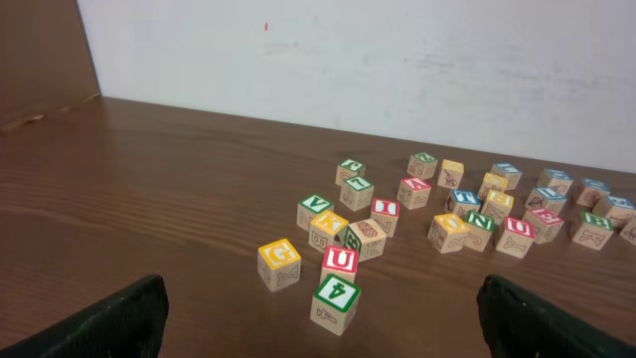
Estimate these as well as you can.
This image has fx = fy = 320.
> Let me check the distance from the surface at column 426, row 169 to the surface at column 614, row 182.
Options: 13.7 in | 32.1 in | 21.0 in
13.7 in
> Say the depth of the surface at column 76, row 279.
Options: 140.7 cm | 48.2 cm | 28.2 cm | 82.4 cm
28.2 cm
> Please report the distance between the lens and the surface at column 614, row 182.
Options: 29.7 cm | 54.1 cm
54.1 cm
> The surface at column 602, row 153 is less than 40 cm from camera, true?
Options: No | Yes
No
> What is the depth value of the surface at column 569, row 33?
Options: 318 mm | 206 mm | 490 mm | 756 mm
490 mm
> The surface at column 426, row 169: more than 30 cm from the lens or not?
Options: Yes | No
Yes
